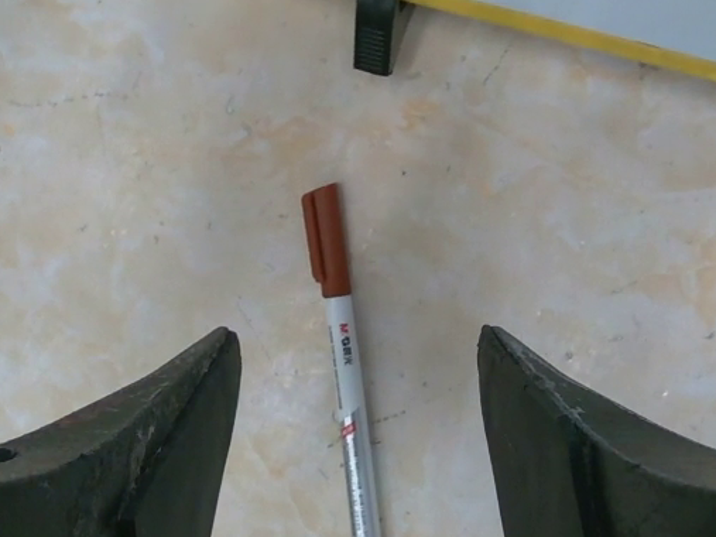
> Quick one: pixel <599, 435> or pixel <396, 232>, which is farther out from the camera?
Pixel <396, 232>.
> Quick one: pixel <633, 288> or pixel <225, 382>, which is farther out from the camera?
Pixel <633, 288>.
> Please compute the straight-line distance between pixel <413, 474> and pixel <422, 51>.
15.9 centimeters.
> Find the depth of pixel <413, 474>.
23.1 centimeters.
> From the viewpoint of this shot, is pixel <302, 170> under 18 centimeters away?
No.
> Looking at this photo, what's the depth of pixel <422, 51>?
22.7 centimeters.
